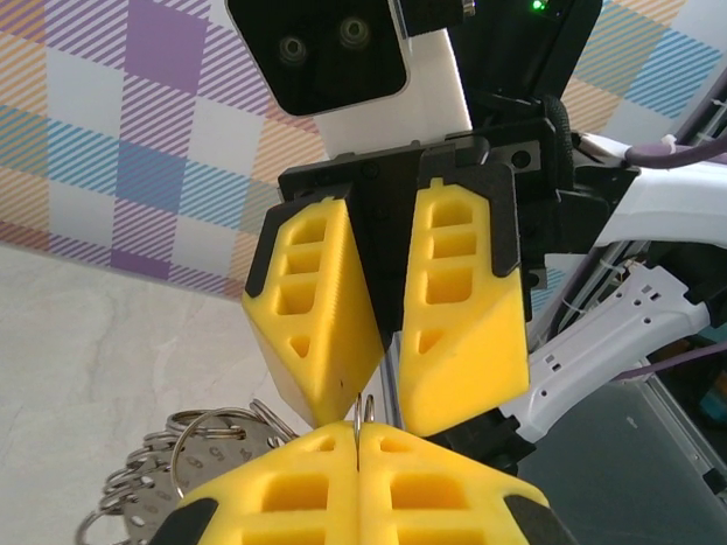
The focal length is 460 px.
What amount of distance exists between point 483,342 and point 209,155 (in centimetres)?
59.8

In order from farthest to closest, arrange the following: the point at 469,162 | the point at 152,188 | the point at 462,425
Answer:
the point at 152,188 > the point at 462,425 > the point at 469,162

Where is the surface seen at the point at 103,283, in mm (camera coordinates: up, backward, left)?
(-14, -600, 347)

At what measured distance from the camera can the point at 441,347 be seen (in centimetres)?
9.2

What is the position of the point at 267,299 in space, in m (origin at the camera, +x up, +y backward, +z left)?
(-0.007, -0.115, 0.024)

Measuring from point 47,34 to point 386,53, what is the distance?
585mm

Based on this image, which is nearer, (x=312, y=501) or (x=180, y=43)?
(x=312, y=501)

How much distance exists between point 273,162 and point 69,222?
31.7 centimetres

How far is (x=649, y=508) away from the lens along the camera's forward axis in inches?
24.28

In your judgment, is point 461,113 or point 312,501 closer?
point 312,501

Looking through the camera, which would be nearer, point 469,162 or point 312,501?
point 312,501

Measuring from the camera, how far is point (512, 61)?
0.620 ft

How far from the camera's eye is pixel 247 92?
1.885 feet

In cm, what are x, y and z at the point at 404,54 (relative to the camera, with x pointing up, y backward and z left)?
(6.3, -13.1, -1.2)

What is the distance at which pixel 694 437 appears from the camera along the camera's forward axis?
0.79 metres

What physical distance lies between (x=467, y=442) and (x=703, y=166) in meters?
0.30

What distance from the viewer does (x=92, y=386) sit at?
0.47 metres

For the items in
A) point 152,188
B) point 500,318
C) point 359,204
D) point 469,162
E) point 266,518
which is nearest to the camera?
point 266,518

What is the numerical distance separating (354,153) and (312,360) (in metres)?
0.09

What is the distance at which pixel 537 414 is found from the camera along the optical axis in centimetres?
42.4

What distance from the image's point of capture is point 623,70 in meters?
0.59

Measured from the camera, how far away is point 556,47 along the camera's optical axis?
0.633ft

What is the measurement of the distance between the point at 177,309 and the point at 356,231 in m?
0.54
